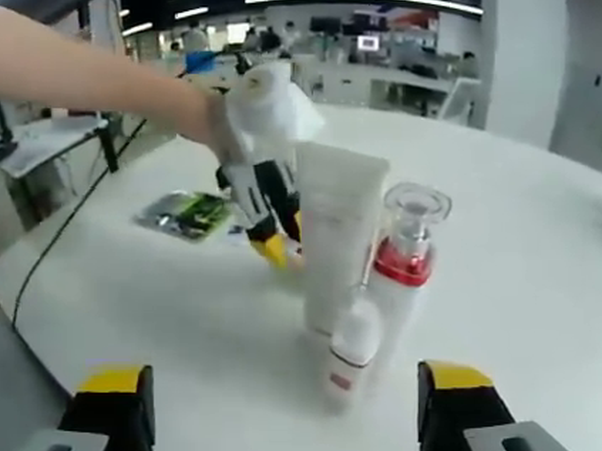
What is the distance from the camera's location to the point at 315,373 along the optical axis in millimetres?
247

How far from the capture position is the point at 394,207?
17.1 centimetres

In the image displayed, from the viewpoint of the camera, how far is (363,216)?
0.177 metres

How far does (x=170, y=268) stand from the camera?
0.365 meters

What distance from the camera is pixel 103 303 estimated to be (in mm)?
307

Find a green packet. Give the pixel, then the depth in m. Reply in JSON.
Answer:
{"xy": [188, 214], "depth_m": 0.469}

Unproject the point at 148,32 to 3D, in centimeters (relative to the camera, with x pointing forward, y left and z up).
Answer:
(384.3, 251.2, 331.9)

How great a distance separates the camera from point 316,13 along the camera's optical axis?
4016 millimetres

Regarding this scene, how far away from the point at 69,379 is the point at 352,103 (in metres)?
2.450

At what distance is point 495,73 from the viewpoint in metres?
1.986

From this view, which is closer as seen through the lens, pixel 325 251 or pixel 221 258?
pixel 325 251

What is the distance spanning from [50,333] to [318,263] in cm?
34.0

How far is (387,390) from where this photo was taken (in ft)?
0.752

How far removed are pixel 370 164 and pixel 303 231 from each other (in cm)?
7.0

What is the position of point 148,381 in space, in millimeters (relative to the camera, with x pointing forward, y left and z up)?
(89, 55, -57)

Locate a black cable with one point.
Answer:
(54, 241)

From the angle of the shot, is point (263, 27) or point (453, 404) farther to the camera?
point (263, 27)

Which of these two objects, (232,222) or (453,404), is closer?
(453,404)

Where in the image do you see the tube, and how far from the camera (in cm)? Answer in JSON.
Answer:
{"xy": [336, 226], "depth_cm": 18.9}

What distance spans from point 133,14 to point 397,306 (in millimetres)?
5825
